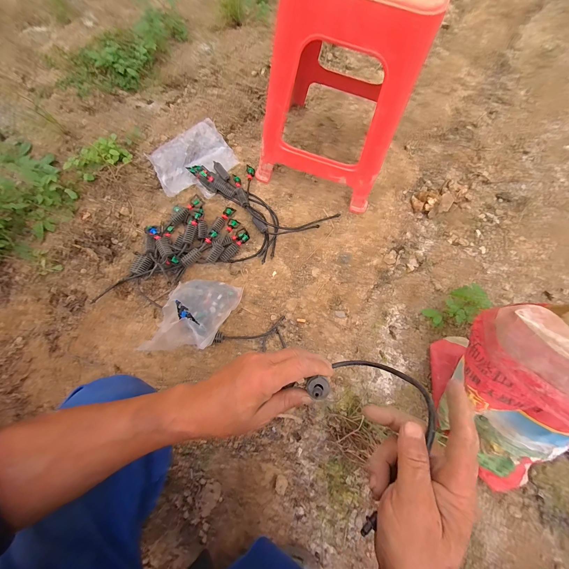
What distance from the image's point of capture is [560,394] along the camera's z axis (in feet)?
1.123

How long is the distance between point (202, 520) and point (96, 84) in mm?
1382

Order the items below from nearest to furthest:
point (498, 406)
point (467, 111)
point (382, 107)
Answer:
point (498, 406) → point (382, 107) → point (467, 111)

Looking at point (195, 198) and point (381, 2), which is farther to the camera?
point (195, 198)

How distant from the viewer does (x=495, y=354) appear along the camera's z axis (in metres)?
0.402

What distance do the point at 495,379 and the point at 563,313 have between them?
0.195 metres

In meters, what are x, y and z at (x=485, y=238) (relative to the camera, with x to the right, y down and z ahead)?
(0.642, -0.147, 0.793)

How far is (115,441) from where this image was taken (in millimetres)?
233

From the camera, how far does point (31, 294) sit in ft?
2.121

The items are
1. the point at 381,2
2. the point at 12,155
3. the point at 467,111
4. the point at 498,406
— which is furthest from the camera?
the point at 467,111

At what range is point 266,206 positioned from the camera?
78.0cm

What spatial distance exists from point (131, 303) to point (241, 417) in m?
0.570

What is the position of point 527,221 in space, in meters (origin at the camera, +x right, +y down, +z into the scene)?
(0.783, -0.202, 0.797)

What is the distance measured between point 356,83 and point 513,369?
0.923m

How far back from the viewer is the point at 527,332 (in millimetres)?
344

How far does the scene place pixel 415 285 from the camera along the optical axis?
73.3 cm

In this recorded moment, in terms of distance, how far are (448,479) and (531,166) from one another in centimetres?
116.0

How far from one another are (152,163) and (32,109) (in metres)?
0.498

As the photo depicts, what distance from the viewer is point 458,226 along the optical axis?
813mm

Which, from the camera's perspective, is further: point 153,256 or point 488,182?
point 488,182

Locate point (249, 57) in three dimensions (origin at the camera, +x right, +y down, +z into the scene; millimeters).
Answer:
(-138, -886, 967)

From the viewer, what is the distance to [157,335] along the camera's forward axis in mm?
552

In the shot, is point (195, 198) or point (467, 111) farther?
point (467, 111)
